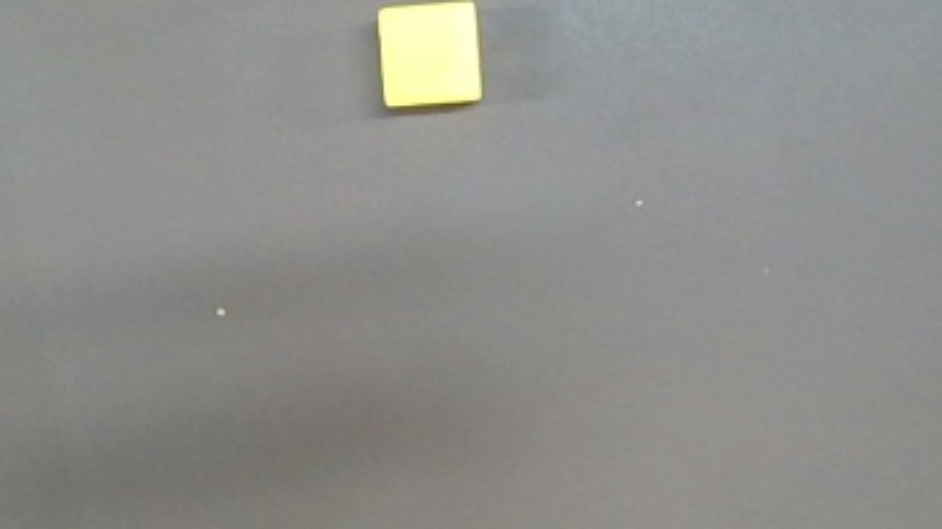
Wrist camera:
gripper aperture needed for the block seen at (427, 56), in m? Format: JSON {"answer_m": 0.052}
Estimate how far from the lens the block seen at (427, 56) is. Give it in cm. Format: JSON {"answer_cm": 52.0}
